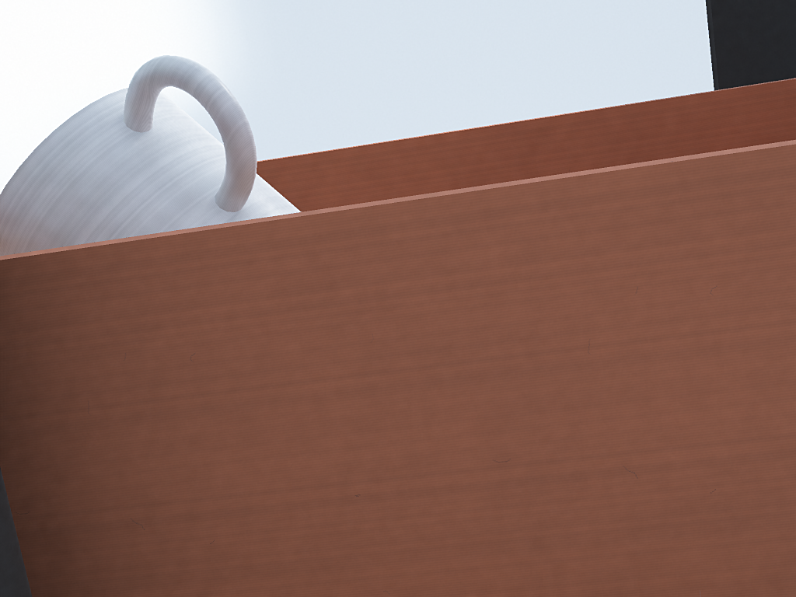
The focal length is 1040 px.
farther from viewpoint the spot at pixel (x=418, y=331) vs the spot at pixel (x=740, y=142) - The spot at pixel (x=740, y=142)
deeper of the spot at pixel (x=736, y=37) and the spot at pixel (x=531, y=297) - The spot at pixel (x=736, y=37)
camera-to-spot at pixel (x=134, y=498) distance - 25.3 centimeters
distance from the spot at pixel (x=531, y=297) to the spot at pixel (x=418, y=331) - 2.7 centimeters
